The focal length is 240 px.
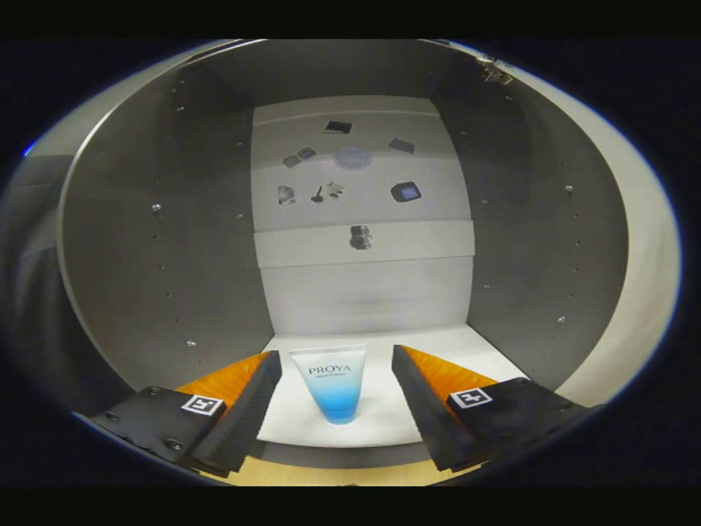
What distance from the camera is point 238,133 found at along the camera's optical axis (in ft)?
1.10

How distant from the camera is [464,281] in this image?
418 millimetres

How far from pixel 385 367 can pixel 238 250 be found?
30.4cm

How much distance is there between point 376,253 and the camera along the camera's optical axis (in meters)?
0.41

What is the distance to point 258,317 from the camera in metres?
0.39

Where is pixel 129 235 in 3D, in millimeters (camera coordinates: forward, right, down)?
(141, -192, -31)

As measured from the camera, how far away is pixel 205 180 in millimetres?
257

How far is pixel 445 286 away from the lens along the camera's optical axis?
42.0 cm

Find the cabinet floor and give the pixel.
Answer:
(371, 428)

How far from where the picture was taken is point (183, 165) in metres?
0.21

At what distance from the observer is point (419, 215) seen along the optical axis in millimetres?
408

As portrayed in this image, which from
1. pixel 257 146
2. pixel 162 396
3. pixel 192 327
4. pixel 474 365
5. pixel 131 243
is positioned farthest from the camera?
pixel 257 146

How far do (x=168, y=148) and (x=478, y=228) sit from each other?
47.2cm

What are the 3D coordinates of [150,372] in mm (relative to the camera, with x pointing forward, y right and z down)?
(134, -178, 112)

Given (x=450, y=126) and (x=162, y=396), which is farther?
(x=450, y=126)

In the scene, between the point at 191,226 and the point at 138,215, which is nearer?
the point at 138,215

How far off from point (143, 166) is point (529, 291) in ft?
1.52

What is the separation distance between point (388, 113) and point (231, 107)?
0.30 m
